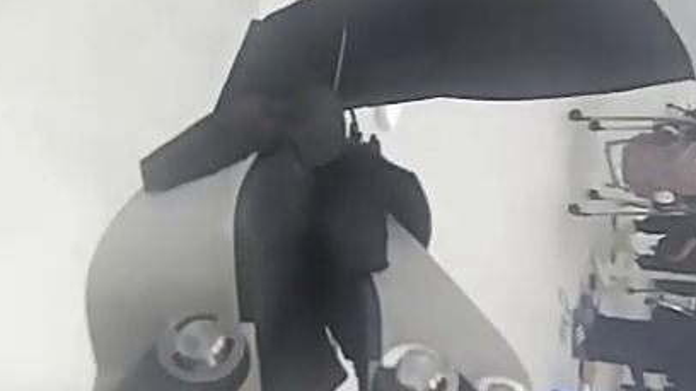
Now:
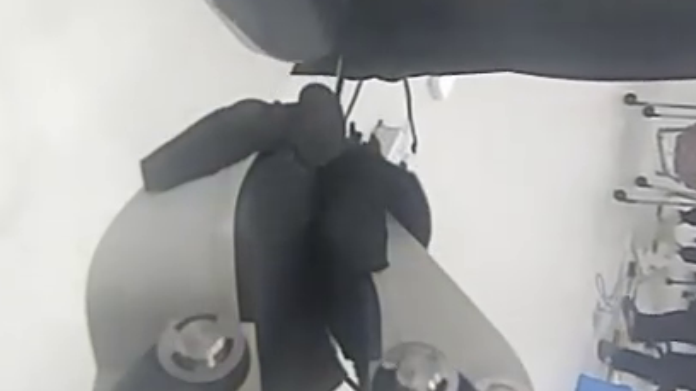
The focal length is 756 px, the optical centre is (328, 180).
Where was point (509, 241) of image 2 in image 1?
[470, 263]
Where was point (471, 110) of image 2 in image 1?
[421, 136]
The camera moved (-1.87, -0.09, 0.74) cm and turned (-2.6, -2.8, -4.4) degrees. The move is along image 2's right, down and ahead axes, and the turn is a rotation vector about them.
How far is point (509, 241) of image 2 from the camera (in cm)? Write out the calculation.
Same point in image 1: (470, 263)
Lens distortion: small
Corrected for the turn = (470, 263) rotated by (2.6, 2.8, 4.4) degrees = (502, 241)
Parallax in x = 502 - 509 = -7 px, too small to triangulate
Depth ≈ 254.3 cm
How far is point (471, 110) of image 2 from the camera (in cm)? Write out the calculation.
Same point in image 1: (421, 136)
Lens distortion: small
Corrected for the turn = (421, 136) rotated by (2.6, 2.8, 4.4) degrees = (464, 110)
Parallax in x = 464 - 471 = -7 px, too small to triangulate
Depth ≈ 220.3 cm
